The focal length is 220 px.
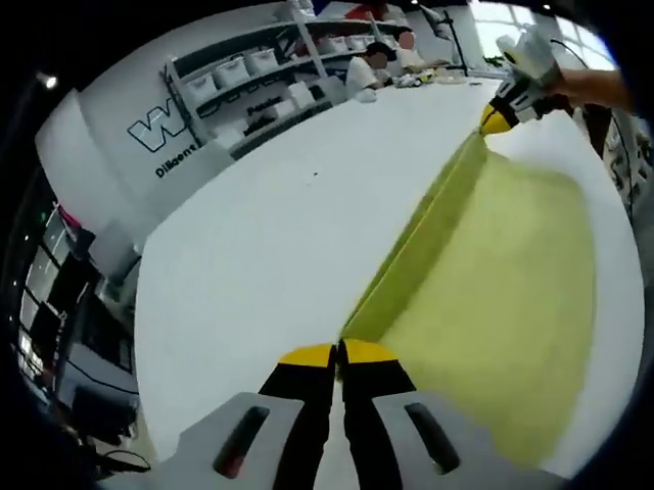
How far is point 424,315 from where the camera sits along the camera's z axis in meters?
0.131

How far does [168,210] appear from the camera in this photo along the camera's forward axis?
751 millimetres

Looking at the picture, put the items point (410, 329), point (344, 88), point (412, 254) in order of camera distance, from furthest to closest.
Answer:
point (344, 88) > point (412, 254) > point (410, 329)

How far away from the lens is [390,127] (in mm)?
484

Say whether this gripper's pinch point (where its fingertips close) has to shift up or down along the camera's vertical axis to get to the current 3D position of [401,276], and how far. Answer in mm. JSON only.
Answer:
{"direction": "up", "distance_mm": 29}

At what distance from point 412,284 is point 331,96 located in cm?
200.2

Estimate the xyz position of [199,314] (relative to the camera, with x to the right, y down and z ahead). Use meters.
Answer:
(-0.174, 0.093, 0.237)

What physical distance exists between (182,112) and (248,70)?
0.839 m

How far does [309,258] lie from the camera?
243 mm

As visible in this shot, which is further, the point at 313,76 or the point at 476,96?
the point at 313,76

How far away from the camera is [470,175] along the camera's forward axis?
0.197 meters

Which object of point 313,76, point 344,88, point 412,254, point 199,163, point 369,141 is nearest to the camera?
point 412,254

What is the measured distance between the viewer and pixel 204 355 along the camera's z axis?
0.619 feet

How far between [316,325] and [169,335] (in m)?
0.235

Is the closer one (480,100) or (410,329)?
(410,329)

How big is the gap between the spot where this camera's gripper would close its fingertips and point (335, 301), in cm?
6.8

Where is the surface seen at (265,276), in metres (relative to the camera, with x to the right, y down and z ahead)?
(-0.079, 0.037, 0.247)

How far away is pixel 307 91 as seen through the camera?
1997mm

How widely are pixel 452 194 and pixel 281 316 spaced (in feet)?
0.666

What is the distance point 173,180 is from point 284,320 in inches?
36.64

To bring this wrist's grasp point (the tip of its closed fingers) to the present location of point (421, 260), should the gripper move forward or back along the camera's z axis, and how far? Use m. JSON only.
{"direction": "forward", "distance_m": 0.029}

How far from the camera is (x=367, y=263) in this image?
211mm

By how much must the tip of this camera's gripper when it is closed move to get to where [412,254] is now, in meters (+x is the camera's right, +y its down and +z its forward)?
(0.062, -0.043, 0.029)

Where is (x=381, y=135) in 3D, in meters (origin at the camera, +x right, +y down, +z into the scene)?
(0.118, -0.259, 0.457)

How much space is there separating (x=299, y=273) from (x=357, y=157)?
27.3 cm

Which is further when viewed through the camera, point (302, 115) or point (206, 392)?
point (302, 115)

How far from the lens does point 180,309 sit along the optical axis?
0.258 meters
